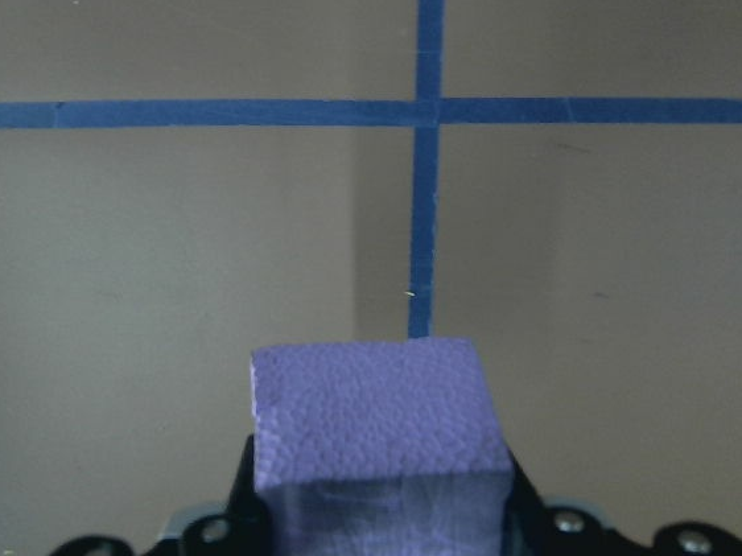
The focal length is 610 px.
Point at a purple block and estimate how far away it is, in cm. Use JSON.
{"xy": [383, 457], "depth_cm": 13.5}
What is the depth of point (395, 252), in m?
0.250
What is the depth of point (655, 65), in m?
0.232
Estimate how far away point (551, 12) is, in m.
0.227
